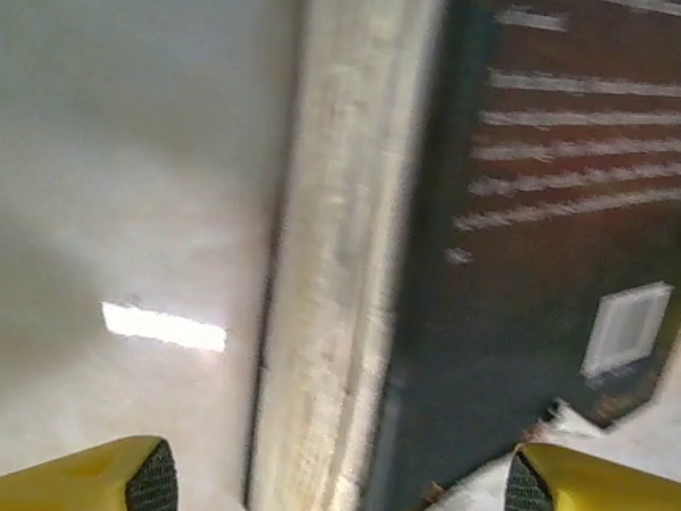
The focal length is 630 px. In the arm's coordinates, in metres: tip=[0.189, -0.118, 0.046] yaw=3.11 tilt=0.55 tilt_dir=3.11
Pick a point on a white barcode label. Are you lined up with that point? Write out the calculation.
White barcode label: at (629, 316)
Going straight down, the gripper lands at: (240, 346)
Error right in the picture ≈ 0.103 m
Error up in the picture ≈ -0.018 m, ignoring height (the point only appears above the landing spot because of the viewpoint)
Picture right, in the arm's axes = (cos(yaw), sin(yaw)) = (cos(3.11), sin(3.11)) = (-1.000, 0.032)
Picture up, in the arm's axes = (-sin(yaw), cos(yaw)) = (-0.032, -1.000)
Move = error right × picture right + error up × picture up = 0.103 × (-1.000, 0.032) + (-0.018) × (-0.032, -1.000) = (-0.102, 0.021) m
New position = tip + move = (0.189, -0.118) + (-0.102, 0.021) = (0.087, -0.097) m
Distance to move = √((-0.102)² + 0.021²) = 0.104 m
Lined up (within 0.02 m)? 0.104 ≥ 0.02, so no
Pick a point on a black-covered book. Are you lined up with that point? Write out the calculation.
Black-covered book: at (502, 213)
Going straight down, the gripper lands at: (240, 346)
Error right in the picture ≈ 0.046 m
Error up in the picture ≈ 0.025 m
Picture right, in the arm's axes = (cos(yaw), sin(yaw)) = (cos(3.11), sin(3.11)) = (-1.000, 0.032)
Picture up, in the arm's axes = (-sin(yaw), cos(yaw)) = (-0.032, -1.000)
Move = error right × picture right + error up × picture up = 0.046 × (-1.000, 0.032) + 0.025 × (-0.032, -1.000) = (-0.047, -0.024) m
New position = tip + move = (0.189, -0.118) + (-0.047, -0.024) = (0.142, -0.142) m
Distance to move = √((-0.047)² + (-0.024)²) = 0.053 m
Lined up (within 0.02 m)? 0.053 ≥ 0.02, so no
